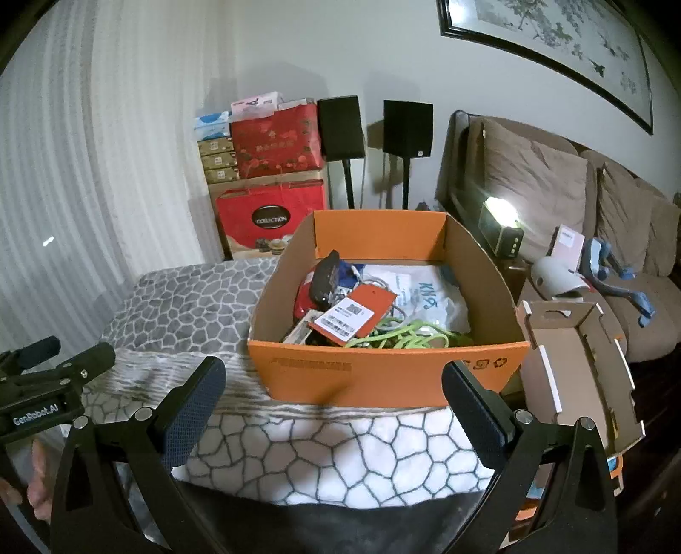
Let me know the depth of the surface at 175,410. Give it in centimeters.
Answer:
6
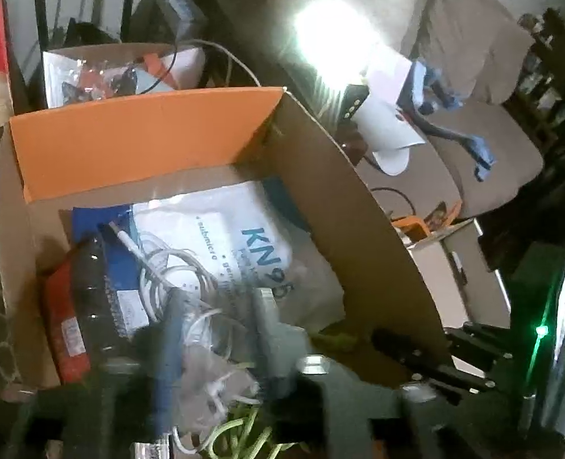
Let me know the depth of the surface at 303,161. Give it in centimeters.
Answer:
32
